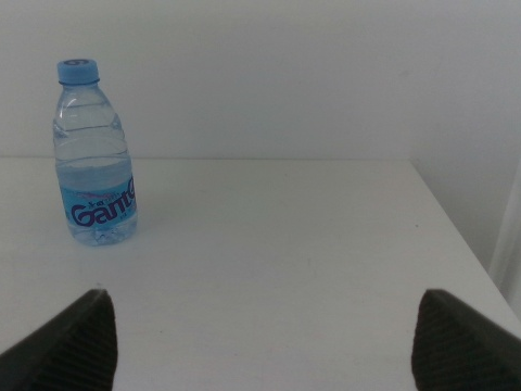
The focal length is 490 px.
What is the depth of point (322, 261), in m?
0.44
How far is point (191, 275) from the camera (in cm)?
42.3
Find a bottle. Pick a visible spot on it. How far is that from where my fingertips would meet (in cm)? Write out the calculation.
Where the fingertips would meet: at (262, 330), depth ≈ 11.9 cm
Bottle: at (91, 152), depth ≈ 42.2 cm
Ahead = object depth − fingertip depth = 42.2 − 11.9 = 30.3 cm
Right of the fingertips ≈ -12.8 cm
Down from the fingertips ≈ -7.1 cm
Total distance = √(ahead² + right² + down²) = √(30.3² + (-12.8)² + (-7.1)²) = 33.7 cm
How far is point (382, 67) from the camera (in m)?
0.58
